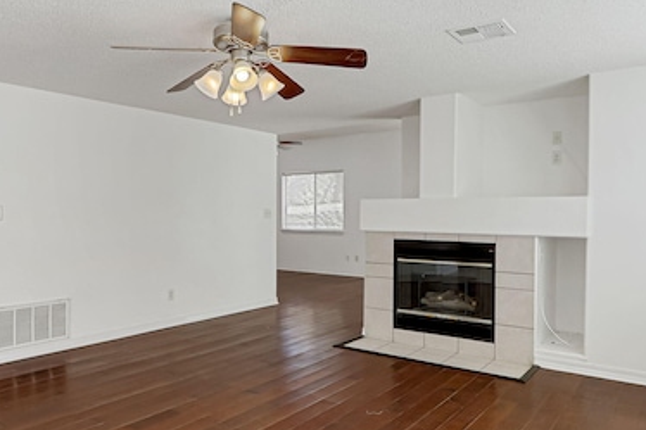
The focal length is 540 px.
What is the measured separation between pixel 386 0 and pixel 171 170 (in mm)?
3622

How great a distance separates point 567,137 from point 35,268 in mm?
4894

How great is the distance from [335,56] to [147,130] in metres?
3.33

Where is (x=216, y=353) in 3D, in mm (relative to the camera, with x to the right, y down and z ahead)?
(-953, 1216, 4747)

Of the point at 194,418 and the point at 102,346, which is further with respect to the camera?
the point at 102,346

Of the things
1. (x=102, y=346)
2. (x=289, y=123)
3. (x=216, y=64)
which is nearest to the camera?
(x=216, y=64)

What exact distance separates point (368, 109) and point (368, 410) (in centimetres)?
321

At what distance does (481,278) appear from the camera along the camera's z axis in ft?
16.0

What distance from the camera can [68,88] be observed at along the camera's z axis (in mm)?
4437

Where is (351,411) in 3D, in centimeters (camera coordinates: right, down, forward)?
(16, 123, 348)

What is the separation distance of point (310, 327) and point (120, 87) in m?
3.13

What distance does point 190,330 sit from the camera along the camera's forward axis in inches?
220

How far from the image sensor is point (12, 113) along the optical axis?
427 centimetres

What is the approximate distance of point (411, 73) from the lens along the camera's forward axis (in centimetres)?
426

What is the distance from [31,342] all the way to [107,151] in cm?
187

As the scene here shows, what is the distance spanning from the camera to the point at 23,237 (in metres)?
4.40

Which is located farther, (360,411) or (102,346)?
(102,346)

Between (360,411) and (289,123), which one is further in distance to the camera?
(289,123)

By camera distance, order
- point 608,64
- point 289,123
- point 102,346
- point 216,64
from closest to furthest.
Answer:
point 216,64
point 608,64
point 102,346
point 289,123

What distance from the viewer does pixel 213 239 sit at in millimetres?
6265

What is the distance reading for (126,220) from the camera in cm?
529

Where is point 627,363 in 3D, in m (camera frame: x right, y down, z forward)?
(2.25, 1.10, 4.33)

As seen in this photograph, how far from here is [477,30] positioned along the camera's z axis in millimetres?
3269
